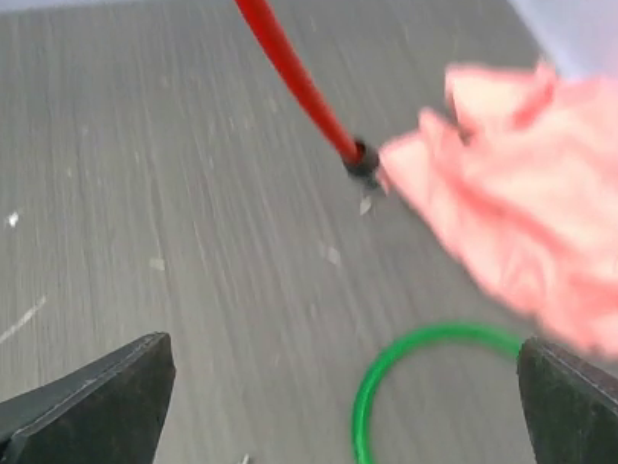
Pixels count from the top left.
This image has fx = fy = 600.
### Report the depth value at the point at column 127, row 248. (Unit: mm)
Around 553 millimeters.

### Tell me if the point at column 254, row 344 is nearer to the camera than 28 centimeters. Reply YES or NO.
NO.

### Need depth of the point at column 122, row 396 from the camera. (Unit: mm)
Around 120 millimeters.

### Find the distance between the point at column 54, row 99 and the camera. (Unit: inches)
Around 26.2 inches.

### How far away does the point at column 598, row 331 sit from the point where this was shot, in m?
Around 0.479 meters.

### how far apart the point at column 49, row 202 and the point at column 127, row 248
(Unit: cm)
Around 9.6 centimeters.

